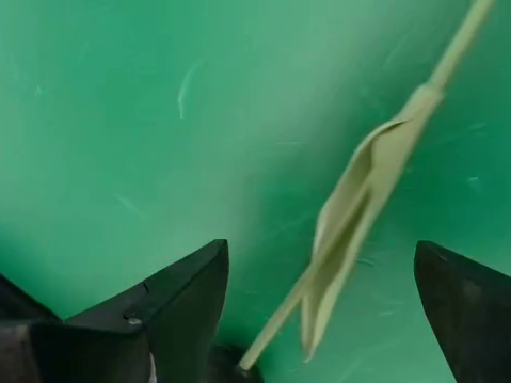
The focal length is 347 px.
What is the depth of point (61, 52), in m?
0.128
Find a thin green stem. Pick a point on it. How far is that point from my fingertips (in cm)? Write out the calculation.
Where the fingertips would meet: pixel (311, 256), depth ≈ 11.0 cm
Thin green stem: pixel (361, 203), depth ≈ 11.9 cm
Ahead = object depth - fingertip depth = 11.9 - 11.0 = 0.9 cm
Right of the fingertips ≈ 1.8 cm
Down from the fingertips ≈ -1.6 cm
Distance = √(ahead² + right² + down²) = √(0.9² + 1.8² + (-1.6)²) = 2.6 cm
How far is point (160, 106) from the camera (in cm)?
12.5
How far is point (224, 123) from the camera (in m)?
0.122
